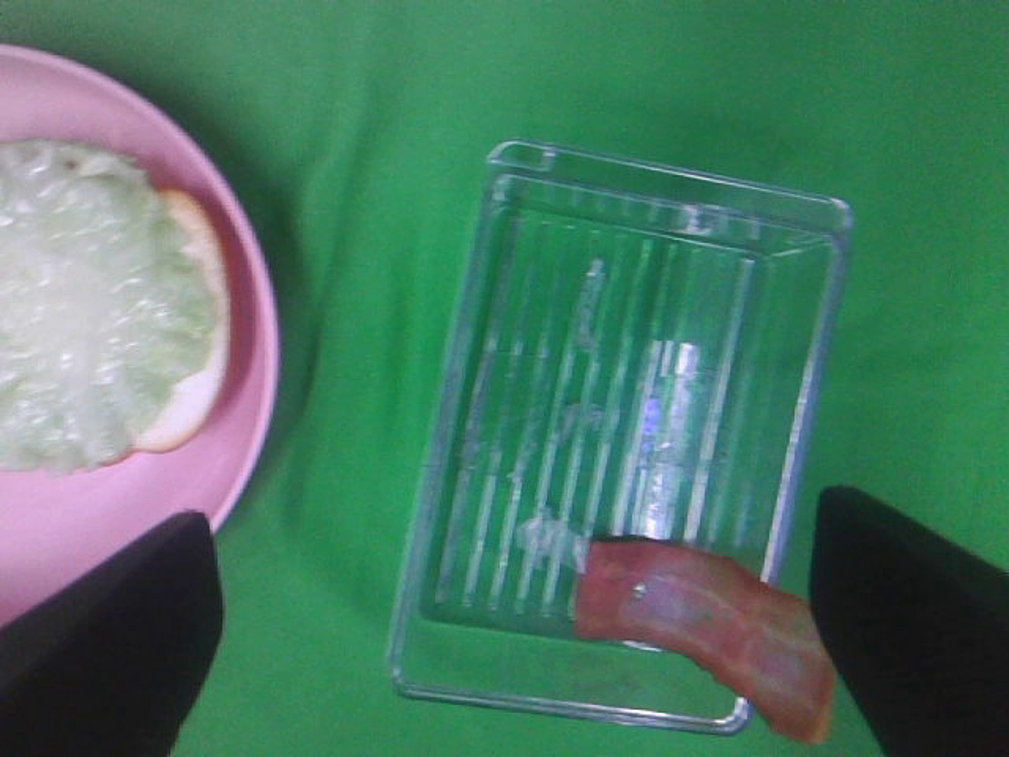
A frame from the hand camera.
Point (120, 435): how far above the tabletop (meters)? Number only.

0.026

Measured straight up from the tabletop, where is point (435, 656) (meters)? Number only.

0.000

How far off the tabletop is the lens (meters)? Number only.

0.316

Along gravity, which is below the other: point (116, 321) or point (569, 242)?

point (569, 242)

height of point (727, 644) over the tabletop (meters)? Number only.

0.035

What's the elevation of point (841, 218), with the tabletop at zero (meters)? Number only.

0.044

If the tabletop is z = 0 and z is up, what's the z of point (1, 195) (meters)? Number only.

0.026

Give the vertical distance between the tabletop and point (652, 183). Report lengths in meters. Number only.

0.027

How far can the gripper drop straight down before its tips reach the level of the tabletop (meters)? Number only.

0.199

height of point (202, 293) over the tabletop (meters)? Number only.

0.027

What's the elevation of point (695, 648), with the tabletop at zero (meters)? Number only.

0.017

